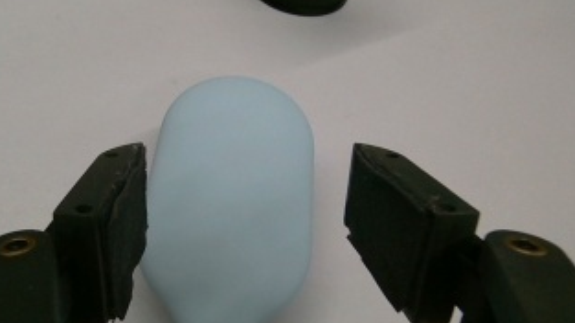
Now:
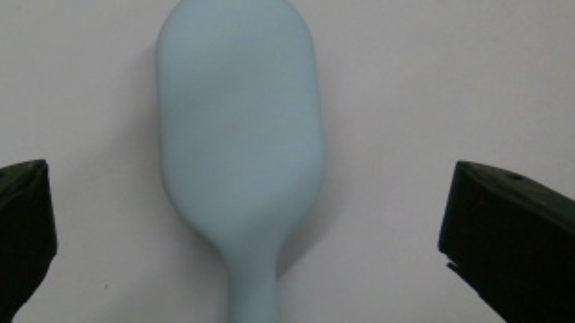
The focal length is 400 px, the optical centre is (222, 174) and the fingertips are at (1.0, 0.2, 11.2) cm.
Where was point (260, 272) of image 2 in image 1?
out of view
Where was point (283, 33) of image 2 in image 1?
[284, 123]
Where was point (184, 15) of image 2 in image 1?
[195, 92]
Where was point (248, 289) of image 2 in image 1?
out of view
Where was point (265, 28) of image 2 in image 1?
[268, 115]
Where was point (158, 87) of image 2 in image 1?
[158, 148]
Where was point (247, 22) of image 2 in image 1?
[252, 108]
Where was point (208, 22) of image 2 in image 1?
[216, 101]
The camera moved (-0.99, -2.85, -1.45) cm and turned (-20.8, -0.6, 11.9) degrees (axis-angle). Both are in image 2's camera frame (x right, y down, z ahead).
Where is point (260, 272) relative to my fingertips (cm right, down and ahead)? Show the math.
Match in image 1: out of view, so can't triangulate
Depth by eye ≈ 16.5 cm
Right of the camera = (x - centre x) · depth / focal length = (260 - 222) · 16.5 / 400 = 1.6 cm
Down from the camera = (y - centre y) · depth / focal length = (272 - 174) · 16.5 / 400 = 4.0 cm
From the fingertips = (right, down, depth) - fingertips = (1.6, 4.0, 16.5) - (1.0, 0.2, 11.2) = (0.6, 3.8, 5.3) cm
Would the fingertips close on that exact spot? no
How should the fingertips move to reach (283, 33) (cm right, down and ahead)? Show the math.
Match in image 1: (284, 123)
Lens distortion: small
With the camera's turn undone = (284, 123) rotated by (20.8, 0.6, -11.9) degrees = (267, -53)
Parallax in y = -53 - 33 = -86 px
Pixels from centre = -53 - 174 = -227 px
Depth = (focal length · move down - pixels from centre · move ahead) / parallax = (400 · (-2.85) - (-227) · (-1.45)) / (-86) = (-1140 - 329.15) / (-86) = -1469.15 / (-86) = 17.1 cm
Right of the camera = (x - centre x) · depth / focal length = (283 - 222) · 17.1 / 400 = 2.6 cm
Down from the camera = (y - centre y) · depth / focal length = (33 - 174) · 17.1 / 400 = -6.0 cm
From the fingertips = (right, down, depth) - fingertips = (2.6, -6.0, 17.1) - (1.0, 0.2, 11.2) = (1.6, -6.2, 5.9) cm
Would the fingertips close on that exact spot? no
